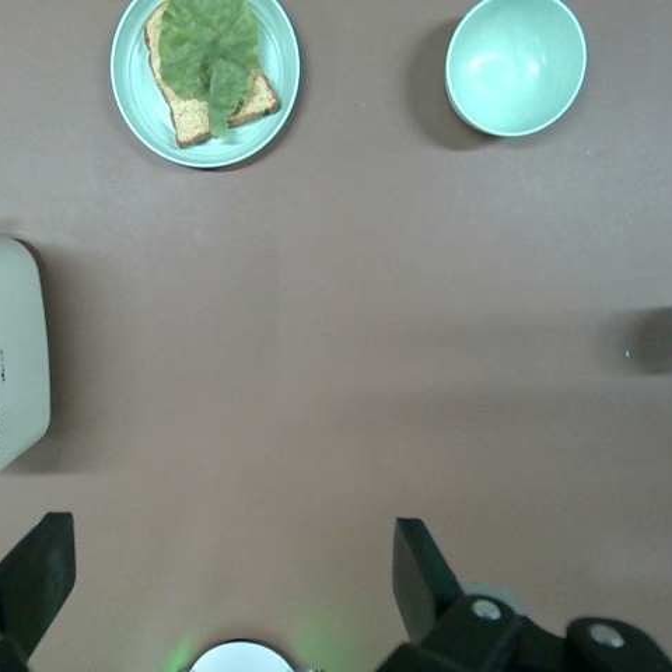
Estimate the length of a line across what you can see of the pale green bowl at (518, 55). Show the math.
Physical size ≈ 13.3 cm
Opposite edges: (445, 67), (585, 67)
Size in the image = 585 − 445 = 140 px
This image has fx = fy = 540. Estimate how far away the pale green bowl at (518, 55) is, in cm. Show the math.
Distance = focal length × physical size / size in the image = 540 × 13.3 / 140 = 51.3 cm
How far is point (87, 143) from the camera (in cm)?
60.4
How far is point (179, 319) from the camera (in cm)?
63.6
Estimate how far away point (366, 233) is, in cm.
61.2
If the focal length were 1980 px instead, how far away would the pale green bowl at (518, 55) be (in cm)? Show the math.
Distance = focal length × physical size / size in the image = 1980 × 13.3 / 140 = 188.1 cm
